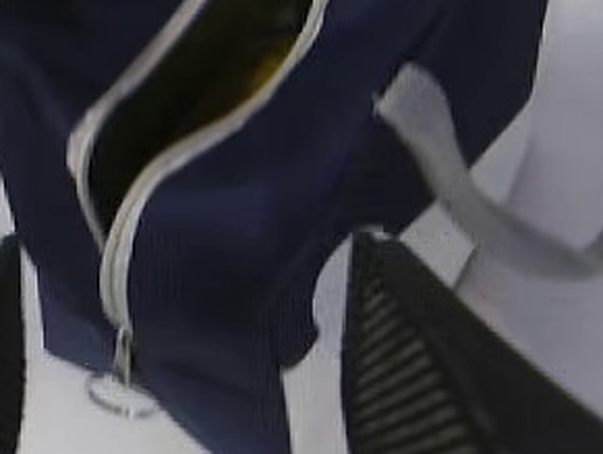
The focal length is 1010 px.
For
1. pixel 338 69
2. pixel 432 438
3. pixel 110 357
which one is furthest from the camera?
pixel 110 357

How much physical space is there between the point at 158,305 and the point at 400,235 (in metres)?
0.085

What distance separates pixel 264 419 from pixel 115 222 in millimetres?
96

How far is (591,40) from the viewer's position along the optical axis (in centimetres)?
56.2

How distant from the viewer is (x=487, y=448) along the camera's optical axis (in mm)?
81

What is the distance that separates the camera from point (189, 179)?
289mm

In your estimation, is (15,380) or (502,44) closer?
(15,380)

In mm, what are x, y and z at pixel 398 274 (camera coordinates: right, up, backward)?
(10, -5, -109)

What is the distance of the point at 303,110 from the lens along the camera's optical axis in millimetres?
293

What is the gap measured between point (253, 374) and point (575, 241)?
9.00 inches

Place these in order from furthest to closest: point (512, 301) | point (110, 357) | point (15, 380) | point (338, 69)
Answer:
point (512, 301)
point (110, 357)
point (338, 69)
point (15, 380)

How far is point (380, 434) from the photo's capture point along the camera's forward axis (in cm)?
10.9

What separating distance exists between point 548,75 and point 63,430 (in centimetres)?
30.5

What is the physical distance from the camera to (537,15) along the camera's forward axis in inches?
14.43

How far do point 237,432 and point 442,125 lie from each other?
142 millimetres

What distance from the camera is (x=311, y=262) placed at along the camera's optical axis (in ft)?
0.979

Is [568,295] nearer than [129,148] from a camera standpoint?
No

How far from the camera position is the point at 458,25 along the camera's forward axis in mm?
307

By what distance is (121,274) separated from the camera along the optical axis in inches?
11.74

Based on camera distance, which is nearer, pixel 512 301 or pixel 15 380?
pixel 15 380

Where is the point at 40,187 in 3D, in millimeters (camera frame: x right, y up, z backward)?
(-84, 12, -324)

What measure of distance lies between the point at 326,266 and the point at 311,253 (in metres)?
0.013

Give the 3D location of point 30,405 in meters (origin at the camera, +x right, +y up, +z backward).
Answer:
(-0.121, -0.079, -0.458)
